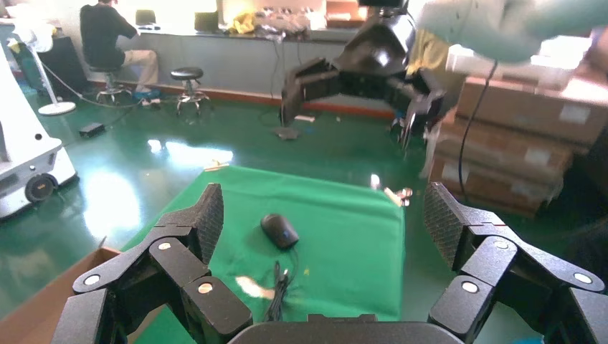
Q1. I need the actual distance from the surface at (546, 261) to the surface at (527, 257), not the on-screen one.
A1. The estimated distance from the surface at (527, 257) to the surface at (546, 261) is 0.005 metres.

Q2. What margin of depth does the surface at (469, 218) have over the surface at (527, 257)?
A2. Measured from the camera, the surface at (469, 218) sits behind the surface at (527, 257) by 0.022 metres.

Q3. How distant is the surface at (469, 218) from the surface at (443, 204)?
A3. From the surface at (443, 204) to the surface at (469, 218) it is 0.014 metres.

Q4. For my depth test, please say which of the surface at (443, 204) and the surface at (546, 261) is the farther object.
A4. When the surface at (443, 204) and the surface at (546, 261) are compared by camera distance, the farther is the surface at (443, 204).

Q5. Depth of the surface at (122, 270) from the viewer?
A5. In this image, the depth of the surface at (122, 270) is roughly 0.093 metres.

Q6. Find the real distance, not the image one, between the surface at (122, 270) and the surface at (127, 285).
A6. The Euclidean distance from the surface at (122, 270) to the surface at (127, 285) measures 0.005 metres.

Q7. Depth estimate for the surface at (127, 285), please.
A7. Judging by eye, the surface at (127, 285) is 0.093 metres from the camera.

